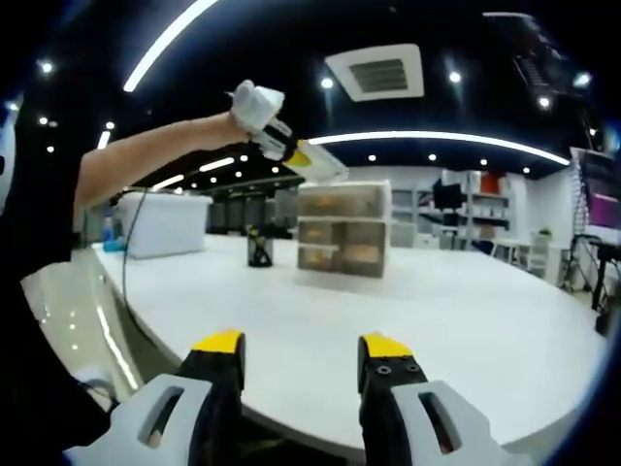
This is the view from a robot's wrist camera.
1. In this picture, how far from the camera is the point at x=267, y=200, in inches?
~216.3 in
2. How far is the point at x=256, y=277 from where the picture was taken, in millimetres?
~492 mm
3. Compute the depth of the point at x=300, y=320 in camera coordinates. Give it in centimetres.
~26.9 cm
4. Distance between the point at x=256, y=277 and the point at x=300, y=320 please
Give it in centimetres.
~25.1 cm
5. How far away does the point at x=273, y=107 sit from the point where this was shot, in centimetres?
~26.2 cm
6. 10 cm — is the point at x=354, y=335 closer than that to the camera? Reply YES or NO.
NO
